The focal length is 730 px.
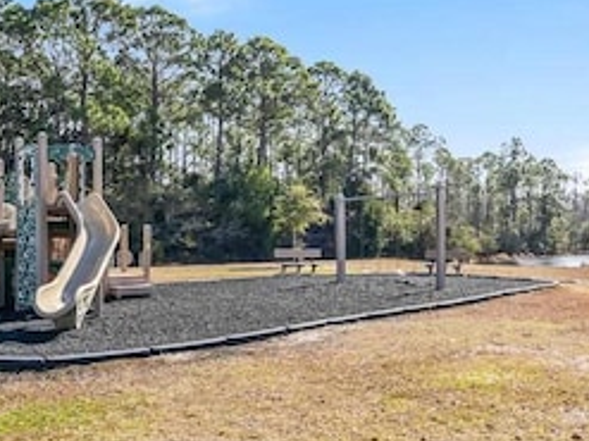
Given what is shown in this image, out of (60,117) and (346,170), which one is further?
(346,170)

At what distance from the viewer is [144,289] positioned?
14.6 meters

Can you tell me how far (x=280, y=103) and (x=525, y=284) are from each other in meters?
29.4

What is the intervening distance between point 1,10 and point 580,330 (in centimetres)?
3375

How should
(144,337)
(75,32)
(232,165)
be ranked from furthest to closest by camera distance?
(232,165)
(75,32)
(144,337)

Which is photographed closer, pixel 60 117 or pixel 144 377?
pixel 144 377

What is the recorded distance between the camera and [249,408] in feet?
20.2

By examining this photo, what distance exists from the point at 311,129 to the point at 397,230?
9.73m

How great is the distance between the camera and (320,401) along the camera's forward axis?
6403mm

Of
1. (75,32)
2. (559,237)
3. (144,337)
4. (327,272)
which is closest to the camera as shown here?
(144,337)

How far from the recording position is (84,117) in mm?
35857

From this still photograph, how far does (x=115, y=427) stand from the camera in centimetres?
560

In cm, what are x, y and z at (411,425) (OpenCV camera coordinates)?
(92, 160, 562)

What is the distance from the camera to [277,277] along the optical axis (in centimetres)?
2087

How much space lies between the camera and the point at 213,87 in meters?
42.2

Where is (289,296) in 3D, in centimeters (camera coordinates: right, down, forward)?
(-8, 156, 1492)

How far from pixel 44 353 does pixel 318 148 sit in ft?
136

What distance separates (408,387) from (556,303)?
8.59m

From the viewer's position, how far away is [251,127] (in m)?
45.0

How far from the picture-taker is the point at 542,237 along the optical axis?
65.5 metres

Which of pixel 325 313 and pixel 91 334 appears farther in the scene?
pixel 325 313

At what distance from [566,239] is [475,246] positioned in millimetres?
25717

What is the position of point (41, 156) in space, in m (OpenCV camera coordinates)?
(-3.93, -1.00, 11.61)
